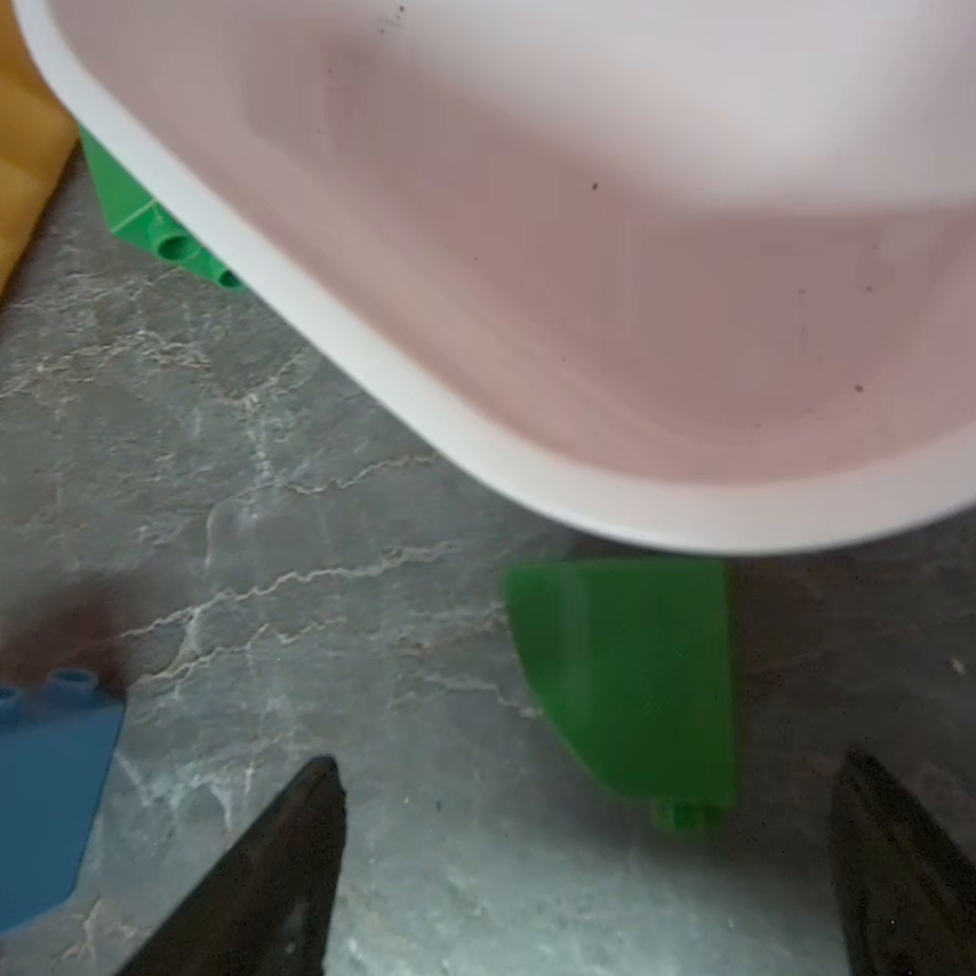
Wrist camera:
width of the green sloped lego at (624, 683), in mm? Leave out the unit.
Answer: 28
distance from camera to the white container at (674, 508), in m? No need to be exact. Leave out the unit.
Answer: 0.06
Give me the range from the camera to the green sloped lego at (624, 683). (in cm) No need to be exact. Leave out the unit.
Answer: 10
